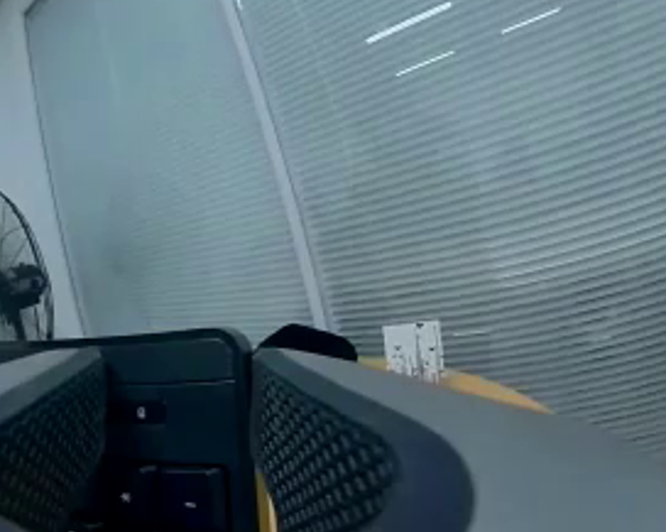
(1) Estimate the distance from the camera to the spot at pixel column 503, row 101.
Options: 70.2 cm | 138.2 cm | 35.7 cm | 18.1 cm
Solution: 70.2 cm
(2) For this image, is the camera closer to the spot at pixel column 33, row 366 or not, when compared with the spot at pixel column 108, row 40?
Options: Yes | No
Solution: Yes
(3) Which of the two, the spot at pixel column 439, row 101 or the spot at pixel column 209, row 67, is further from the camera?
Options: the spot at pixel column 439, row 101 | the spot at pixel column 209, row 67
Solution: the spot at pixel column 209, row 67
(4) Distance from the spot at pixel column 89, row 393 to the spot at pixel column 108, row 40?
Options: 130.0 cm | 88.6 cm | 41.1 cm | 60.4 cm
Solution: 130.0 cm
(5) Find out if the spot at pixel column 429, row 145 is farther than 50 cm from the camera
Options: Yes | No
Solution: Yes
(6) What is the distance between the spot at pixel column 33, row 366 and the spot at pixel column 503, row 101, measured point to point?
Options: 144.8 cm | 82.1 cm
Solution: 82.1 cm
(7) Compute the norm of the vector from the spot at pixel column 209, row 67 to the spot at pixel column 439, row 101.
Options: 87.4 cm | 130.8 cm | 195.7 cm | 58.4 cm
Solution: 58.4 cm
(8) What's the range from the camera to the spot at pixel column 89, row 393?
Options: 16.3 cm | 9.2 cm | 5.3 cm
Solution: 9.2 cm
